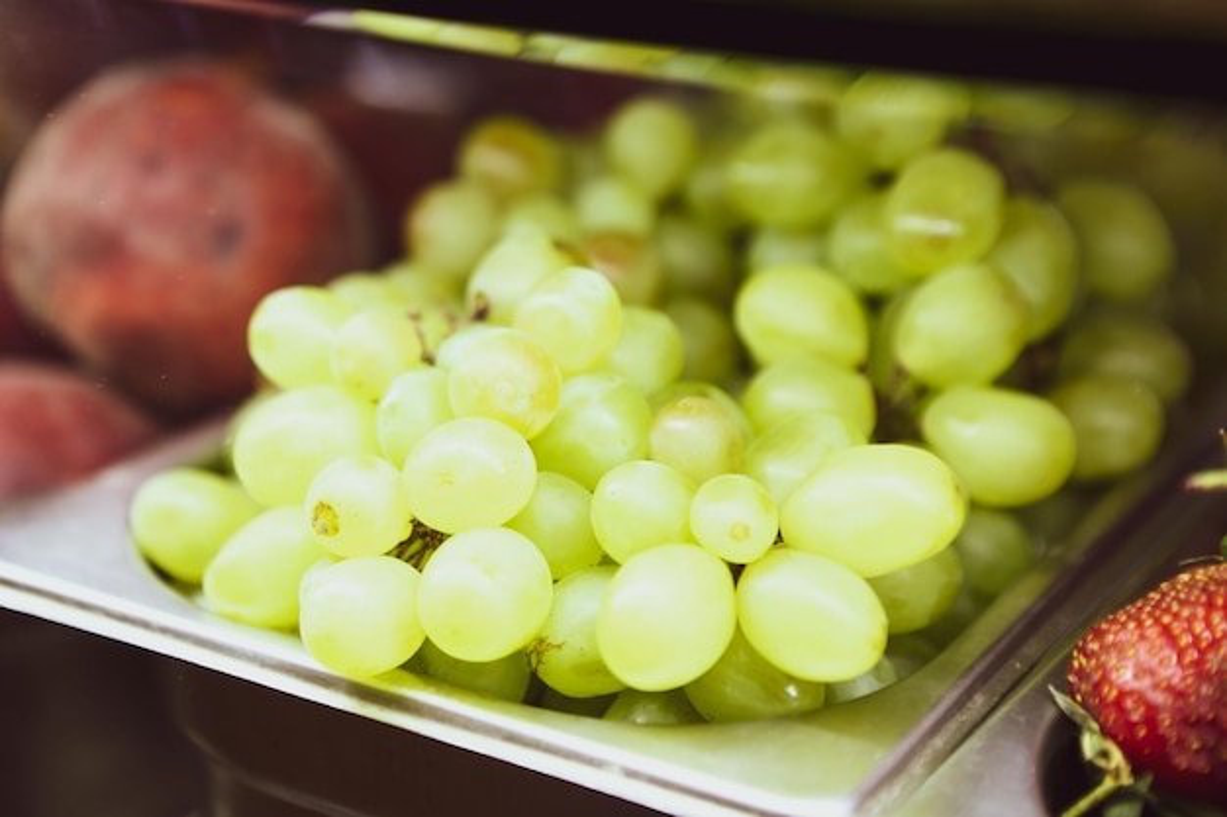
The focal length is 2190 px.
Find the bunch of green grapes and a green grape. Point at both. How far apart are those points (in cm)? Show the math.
Bunch of green grapes: pixel (688, 410), depth ~ 32.7 cm
Green grape: pixel (875, 508), depth ~ 30.5 cm
Offset across the image ~ 2.9 cm
Depth offset = 32.7 - 30.5 = 2.2 cm
Distance = sqrt(offset across the image**2 + depth offset**2) = sqrt(2.9**2 + 2.2**2) = 3.6 cm
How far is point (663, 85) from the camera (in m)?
0.44
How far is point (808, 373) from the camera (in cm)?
35.5
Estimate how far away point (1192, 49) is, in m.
0.31
